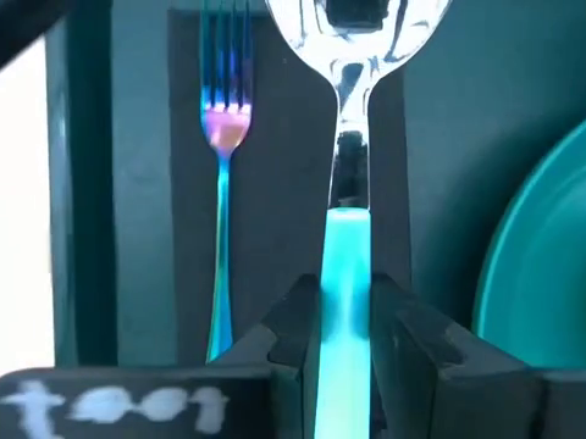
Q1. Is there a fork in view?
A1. Yes, there is a fork in view.

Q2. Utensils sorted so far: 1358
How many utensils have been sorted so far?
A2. So far, 1358 utensils have been sorted.

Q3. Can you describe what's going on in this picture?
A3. A dark gripper is holding a spoon with a shiny metal head and a bright turquoise handle. Below it, a fork with a rainbow-like metallic sheen lies on a dark rectangular patch. Part of a round teal dish shows at the right edge, and there is a bright white area on the left.

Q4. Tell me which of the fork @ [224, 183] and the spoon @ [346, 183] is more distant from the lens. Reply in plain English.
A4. That would be the fork.

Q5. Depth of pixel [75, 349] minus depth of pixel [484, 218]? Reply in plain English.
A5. That's about -3 cm.

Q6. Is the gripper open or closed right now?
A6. Closed around a handle.

